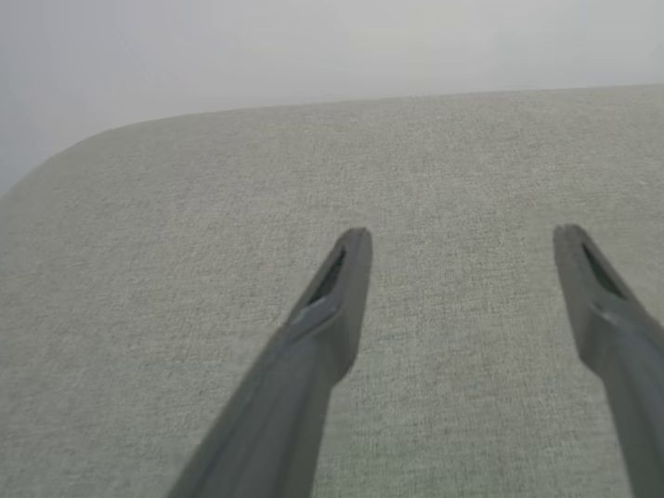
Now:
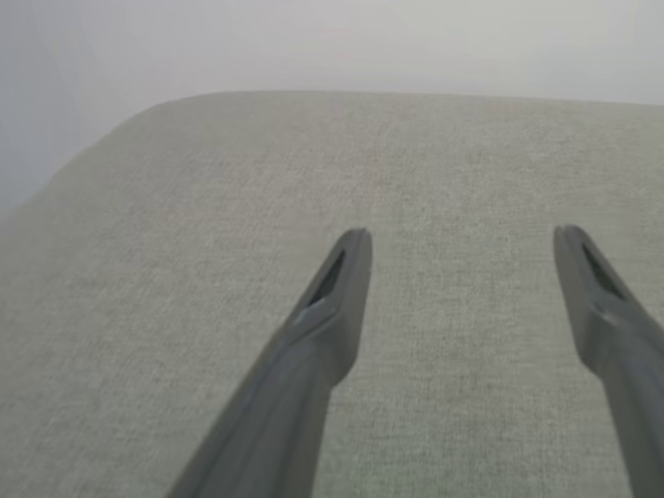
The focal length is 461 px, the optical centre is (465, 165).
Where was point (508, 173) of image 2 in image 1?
[455, 179]
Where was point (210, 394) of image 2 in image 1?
[124, 484]
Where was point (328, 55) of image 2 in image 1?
[261, 68]
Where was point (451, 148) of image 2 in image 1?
[393, 158]
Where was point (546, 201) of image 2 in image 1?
[497, 206]
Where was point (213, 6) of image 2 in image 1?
[127, 29]
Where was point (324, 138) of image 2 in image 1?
[253, 162]
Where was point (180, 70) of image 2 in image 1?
[101, 100]
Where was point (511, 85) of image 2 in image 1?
[459, 80]
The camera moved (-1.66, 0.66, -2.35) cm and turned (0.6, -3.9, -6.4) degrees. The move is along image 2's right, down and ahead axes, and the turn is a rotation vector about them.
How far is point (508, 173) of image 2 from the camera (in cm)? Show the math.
Match in image 1: (455, 179)
Lens distortion: small
Corrected for the turn = (455, 179) rotated by (-0.6, 3.9, 6.4) degrees = (485, 184)
Shift in x = 485 - 508 = -23 px
Pixels from centre = 485 - 465 = 20 px
Depth = (focal length * move right - pixels from centre * move ahead) / shift = (461 * (-1.66) - 20 * (-2.35)) / (-23) = (-765.26 - (-47)) / (-23) = -718.26 / (-23) = 31.2 cm
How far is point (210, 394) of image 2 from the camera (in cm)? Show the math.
Match in image 1: (124, 484)
Lens distortion: too large to triangulate
Estimated depth ≈ 18.6 cm
